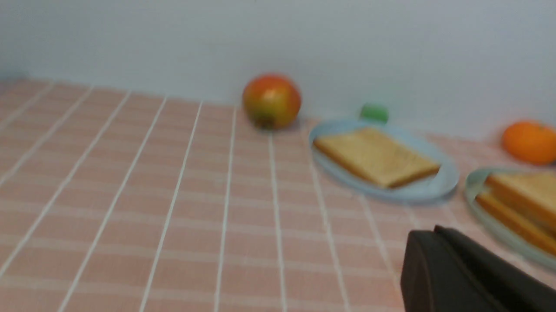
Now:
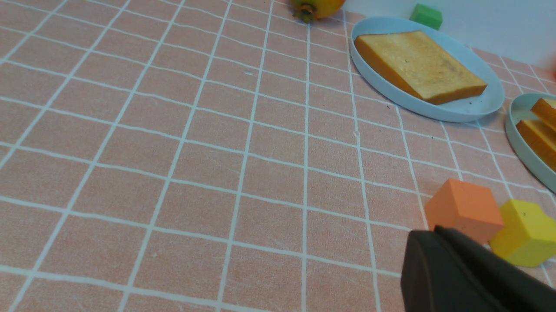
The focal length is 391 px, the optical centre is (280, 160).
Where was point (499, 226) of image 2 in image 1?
hidden
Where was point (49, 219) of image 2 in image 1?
out of view
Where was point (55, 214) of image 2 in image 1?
out of view
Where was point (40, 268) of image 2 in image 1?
out of view
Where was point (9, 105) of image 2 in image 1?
out of view
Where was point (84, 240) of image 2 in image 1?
out of view
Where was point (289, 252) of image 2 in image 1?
out of view
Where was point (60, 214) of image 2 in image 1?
out of view
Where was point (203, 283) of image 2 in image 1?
out of view
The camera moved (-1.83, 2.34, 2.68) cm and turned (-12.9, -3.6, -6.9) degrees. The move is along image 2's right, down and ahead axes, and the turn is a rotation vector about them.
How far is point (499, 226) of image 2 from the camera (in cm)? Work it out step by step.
In image 1: hidden, so can't triangulate
Depth ≈ 26.7 cm
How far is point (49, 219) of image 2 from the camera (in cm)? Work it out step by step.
In image 1: out of view, so can't triangulate
Depth ≈ 21.6 cm
